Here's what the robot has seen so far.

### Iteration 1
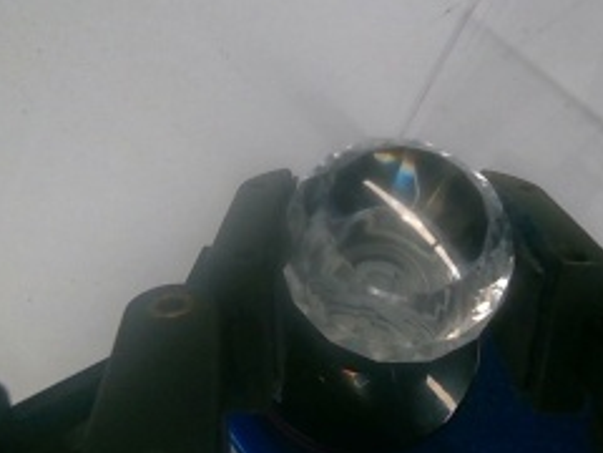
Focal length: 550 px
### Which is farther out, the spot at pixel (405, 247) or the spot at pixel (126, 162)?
The spot at pixel (126, 162) is farther.

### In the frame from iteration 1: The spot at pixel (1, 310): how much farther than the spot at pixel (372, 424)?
About 60 millimeters further away.


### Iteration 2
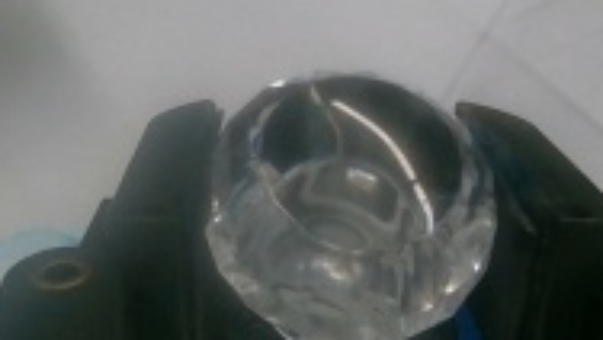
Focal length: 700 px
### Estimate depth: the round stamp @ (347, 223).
It's roughly 85 millimeters from the lens.

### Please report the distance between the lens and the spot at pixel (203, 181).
Close to 88 millimeters.


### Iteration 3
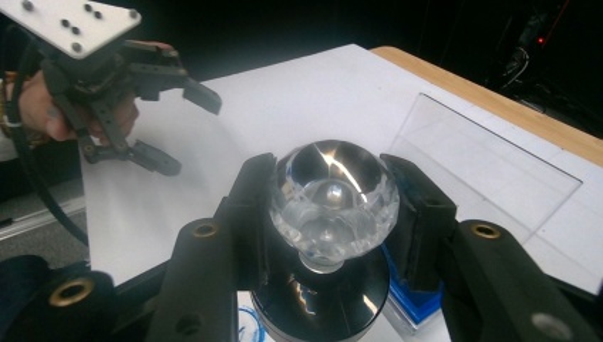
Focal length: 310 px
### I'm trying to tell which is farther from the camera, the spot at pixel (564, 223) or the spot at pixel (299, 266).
The spot at pixel (564, 223) is the farther one.

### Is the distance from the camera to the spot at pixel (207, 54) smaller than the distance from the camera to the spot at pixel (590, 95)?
yes

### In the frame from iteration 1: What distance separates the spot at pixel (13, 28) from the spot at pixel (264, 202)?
Around 165 millimeters.

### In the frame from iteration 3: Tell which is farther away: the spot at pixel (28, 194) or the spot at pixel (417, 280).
That would be the spot at pixel (28, 194).

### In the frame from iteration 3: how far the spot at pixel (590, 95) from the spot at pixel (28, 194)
That's roughly 2518 millimeters.

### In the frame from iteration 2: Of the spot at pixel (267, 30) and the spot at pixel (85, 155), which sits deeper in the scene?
the spot at pixel (267, 30)

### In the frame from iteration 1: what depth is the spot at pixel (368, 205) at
89 millimeters.

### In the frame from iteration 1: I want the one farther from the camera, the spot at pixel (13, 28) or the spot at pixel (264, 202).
The spot at pixel (13, 28), it's more distant.

